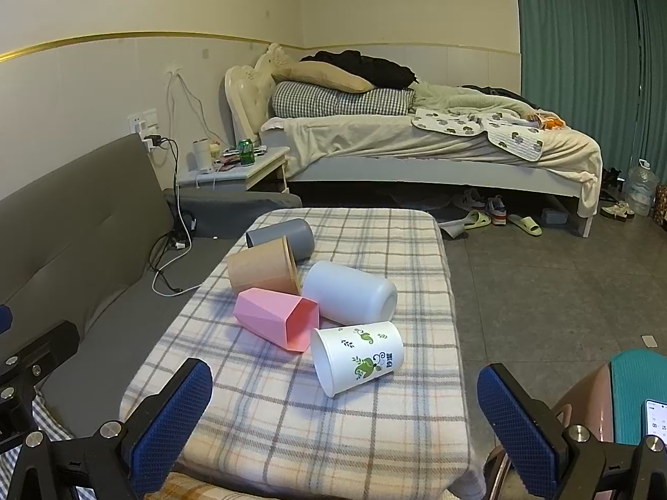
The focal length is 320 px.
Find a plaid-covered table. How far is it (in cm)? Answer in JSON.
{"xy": [295, 420], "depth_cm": 29.4}
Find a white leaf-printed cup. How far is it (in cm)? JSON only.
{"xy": [358, 356], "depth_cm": 29.3}
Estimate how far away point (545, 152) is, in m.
1.370
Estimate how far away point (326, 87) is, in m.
1.726
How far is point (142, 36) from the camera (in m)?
0.863
